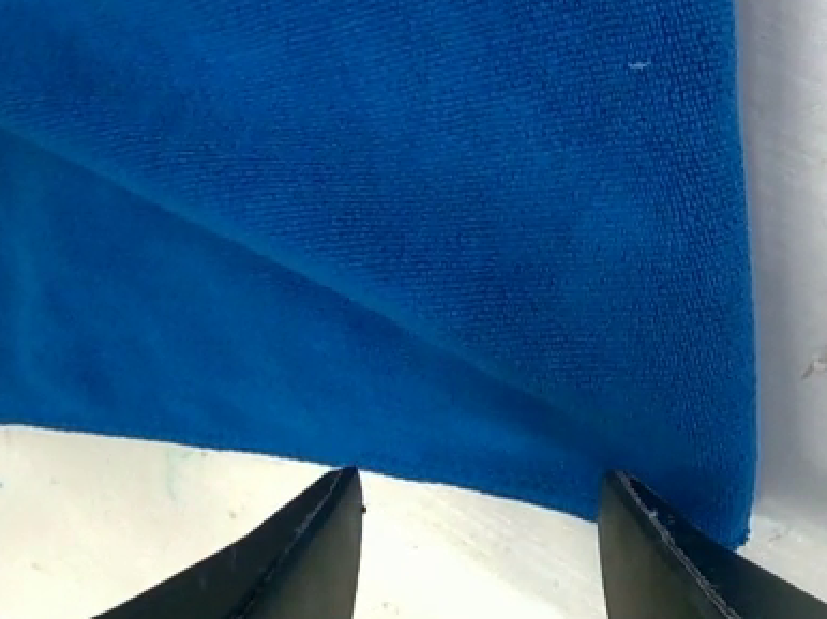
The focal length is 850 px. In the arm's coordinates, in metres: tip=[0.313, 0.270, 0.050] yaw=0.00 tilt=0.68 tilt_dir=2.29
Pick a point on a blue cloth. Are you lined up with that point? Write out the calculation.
Blue cloth: pixel (337, 161)
Where the gripper would land if lowered vertically: (541, 432)
Offset right in the image ≈ -0.040 m
Offset up in the image ≈ 0.053 m
Image right, in the arm's axes = (cos(yaw), sin(yaw)) = (cos(0.00), sin(0.00)) = (1.000, 0.000)
Image up, in the arm's axes = (-sin(yaw), cos(yaw)) = (0.000, 1.000)
Move = offset right · image right + offset up · image up = -0.040 · (1.000, 0.000) + 0.053 · (0.000, 1.000) = (-0.040, 0.053) m
New position = tip + move = (0.313, 0.270) + (-0.040, 0.053) = (0.273, 0.323) m
Distance to move = √((-0.040)² + 0.053²) = 0.066 m
Lined up (within 0.02 m)? 0.066 ≥ 0.02, so no
